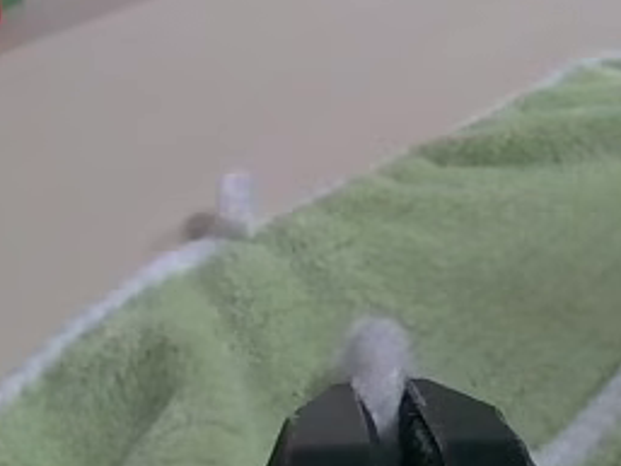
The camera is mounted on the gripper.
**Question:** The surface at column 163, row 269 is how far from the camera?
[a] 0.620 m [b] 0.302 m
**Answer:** b

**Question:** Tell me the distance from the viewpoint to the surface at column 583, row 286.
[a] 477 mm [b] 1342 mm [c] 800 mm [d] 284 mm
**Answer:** d

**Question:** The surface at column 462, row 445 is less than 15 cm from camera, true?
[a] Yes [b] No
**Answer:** a

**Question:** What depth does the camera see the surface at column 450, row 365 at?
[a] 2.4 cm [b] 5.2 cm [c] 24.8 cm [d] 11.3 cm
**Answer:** c

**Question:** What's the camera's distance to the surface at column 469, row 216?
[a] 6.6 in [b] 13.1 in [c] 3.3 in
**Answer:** b

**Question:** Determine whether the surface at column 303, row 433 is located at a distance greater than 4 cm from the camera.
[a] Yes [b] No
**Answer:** a

